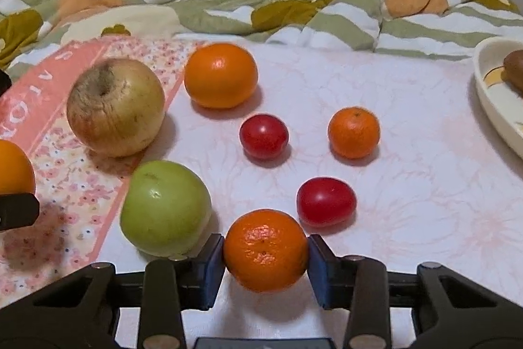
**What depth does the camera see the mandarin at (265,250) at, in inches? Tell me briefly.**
Looking through the camera, the mandarin at (265,250) is about 4.8 inches away.

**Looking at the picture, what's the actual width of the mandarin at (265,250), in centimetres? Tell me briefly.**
From the image, the width of the mandarin at (265,250) is estimated at 3.1 centimetres.

